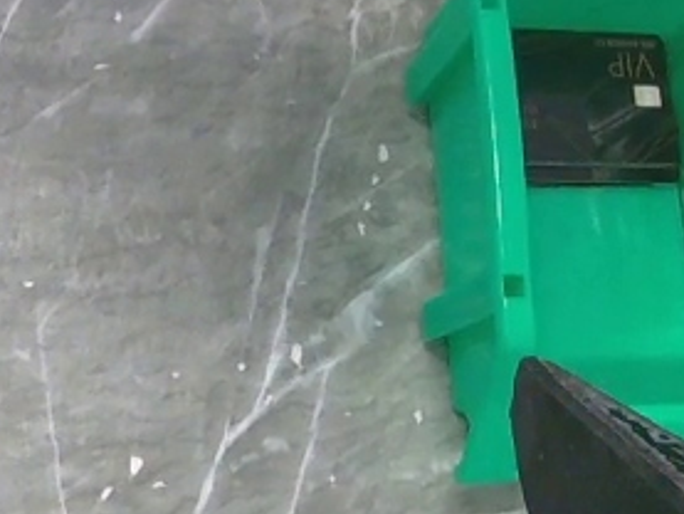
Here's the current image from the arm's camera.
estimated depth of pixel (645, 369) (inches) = 15
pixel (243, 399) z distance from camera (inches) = 13
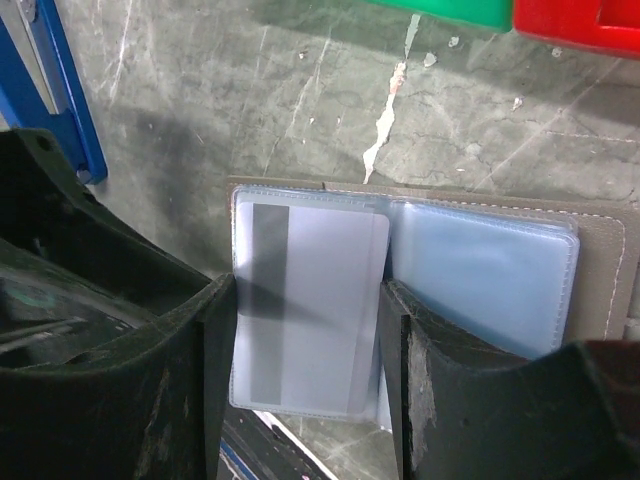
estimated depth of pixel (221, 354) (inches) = 5
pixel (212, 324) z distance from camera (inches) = 4
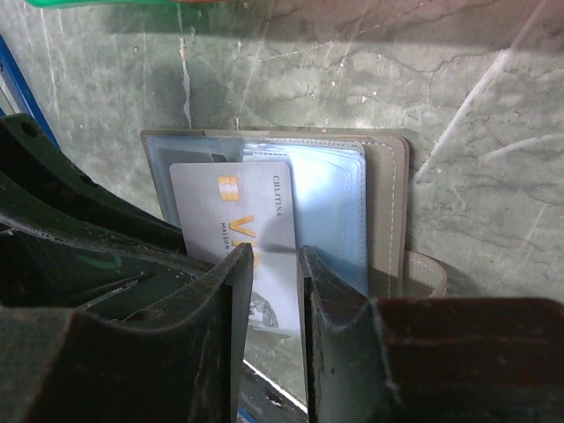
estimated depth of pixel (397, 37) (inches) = 4
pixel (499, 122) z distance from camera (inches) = 4
